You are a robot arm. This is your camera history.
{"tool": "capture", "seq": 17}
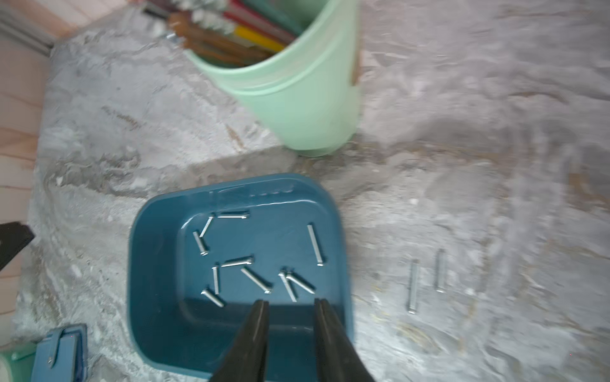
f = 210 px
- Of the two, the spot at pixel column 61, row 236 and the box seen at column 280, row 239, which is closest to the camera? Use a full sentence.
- For the spot at pixel column 61, row 236 versus the box seen at column 280, row 239, closer to the camera is the box seen at column 280, row 239.
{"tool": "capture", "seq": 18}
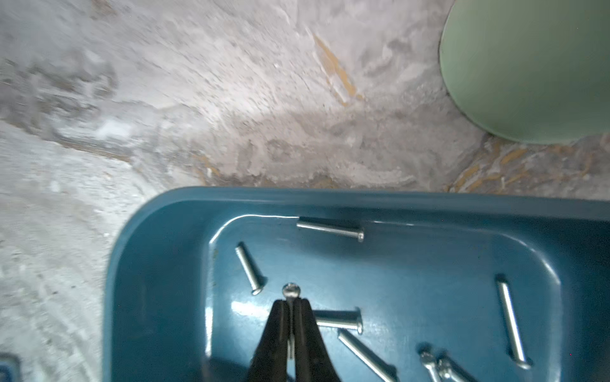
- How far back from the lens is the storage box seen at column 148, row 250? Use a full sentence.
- The storage box seen at column 148, row 250 has a depth from the camera of 11.3 centimetres.
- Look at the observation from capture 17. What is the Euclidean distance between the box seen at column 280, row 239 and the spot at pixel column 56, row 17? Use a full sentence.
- The box seen at column 280, row 239 and the spot at pixel column 56, row 17 are 67.9 centimetres apart.
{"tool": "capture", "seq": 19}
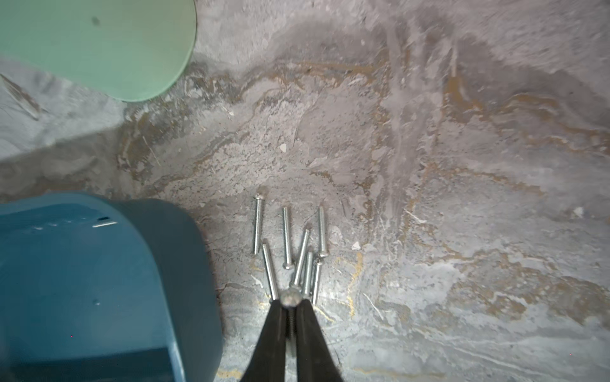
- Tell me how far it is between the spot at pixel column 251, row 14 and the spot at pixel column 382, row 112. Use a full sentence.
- The segment joining the spot at pixel column 251, row 14 and the spot at pixel column 382, row 112 has a length of 11.5 centimetres.
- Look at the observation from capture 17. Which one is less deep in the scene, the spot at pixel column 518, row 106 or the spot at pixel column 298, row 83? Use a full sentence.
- Looking at the spot at pixel column 518, row 106 and the spot at pixel column 298, row 83, what sits nearer the lens is the spot at pixel column 298, row 83.
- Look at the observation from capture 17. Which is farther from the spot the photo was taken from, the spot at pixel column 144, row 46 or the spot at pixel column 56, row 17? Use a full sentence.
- Out of the spot at pixel column 144, row 46 and the spot at pixel column 56, row 17, the one further from the camera is the spot at pixel column 56, row 17.
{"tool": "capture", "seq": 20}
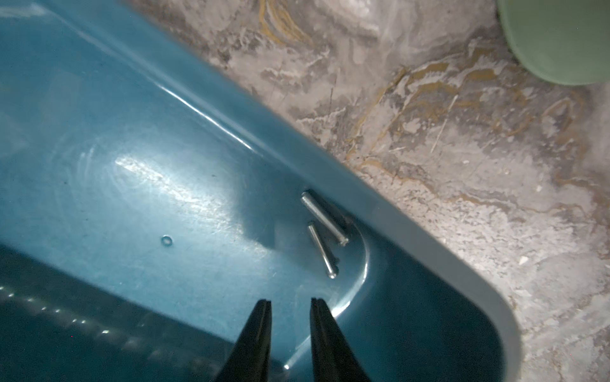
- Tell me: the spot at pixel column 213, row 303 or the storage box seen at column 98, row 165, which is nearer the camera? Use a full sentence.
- Weighing the spot at pixel column 213, row 303 against the storage box seen at column 98, row 165 for camera distance, the nearer is the storage box seen at column 98, row 165.
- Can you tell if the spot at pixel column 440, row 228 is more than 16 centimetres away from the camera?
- No.
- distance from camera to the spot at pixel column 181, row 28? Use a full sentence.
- The photo places the spot at pixel column 181, row 28 at a depth of 8.5 centimetres.
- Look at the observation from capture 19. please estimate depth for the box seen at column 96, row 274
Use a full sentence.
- The camera depth at the box seen at column 96, row 274 is 18.1 centimetres.
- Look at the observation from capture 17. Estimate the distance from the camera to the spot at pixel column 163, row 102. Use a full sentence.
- The z-distance from the camera to the spot at pixel column 163, row 102 is 35.7 centimetres.
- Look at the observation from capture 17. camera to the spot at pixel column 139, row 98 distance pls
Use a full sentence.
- The camera depth at the spot at pixel column 139, row 98 is 38.0 centimetres.
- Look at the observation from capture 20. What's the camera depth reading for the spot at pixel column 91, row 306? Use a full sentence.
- The spot at pixel column 91, row 306 appears at a camera distance of 12.1 centimetres.
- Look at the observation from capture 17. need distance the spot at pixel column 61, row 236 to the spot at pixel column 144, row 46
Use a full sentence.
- As the crow flies, the spot at pixel column 61, row 236 to the spot at pixel column 144, row 46 is 37.3 centimetres.
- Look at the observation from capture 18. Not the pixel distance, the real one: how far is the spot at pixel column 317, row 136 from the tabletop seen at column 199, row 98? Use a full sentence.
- The tabletop seen at column 199, row 98 lies at a distance from the spot at pixel column 317, row 136 of about 9.8 centimetres.
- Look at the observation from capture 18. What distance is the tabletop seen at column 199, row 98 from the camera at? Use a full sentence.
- The distance between the lens and the tabletop seen at column 199, row 98 is 16.8 centimetres.
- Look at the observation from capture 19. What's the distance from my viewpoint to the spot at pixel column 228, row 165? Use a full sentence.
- The camera depth at the spot at pixel column 228, row 165 is 16.5 centimetres.
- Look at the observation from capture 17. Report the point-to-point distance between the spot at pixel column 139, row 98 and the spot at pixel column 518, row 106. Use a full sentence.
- The spot at pixel column 518, row 106 lies at a distance from the spot at pixel column 139, row 98 of about 51.9 centimetres.
